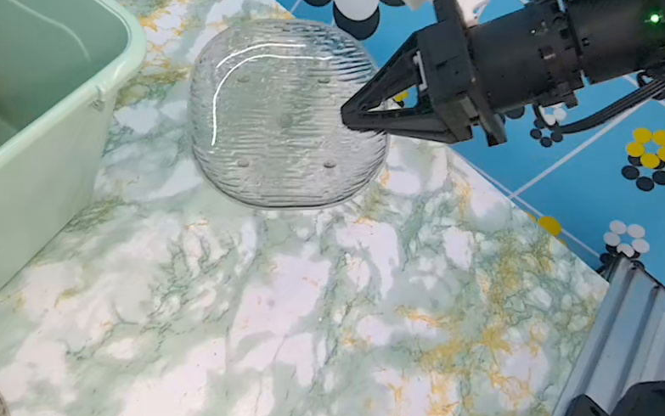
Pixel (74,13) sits 16 in from the camera.
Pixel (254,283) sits 22 in from the camera.
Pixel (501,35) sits 15 in from the camera.
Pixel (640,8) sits 14 in from the camera.
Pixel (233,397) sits 19 in from the camera.
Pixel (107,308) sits 19 in from the camera.
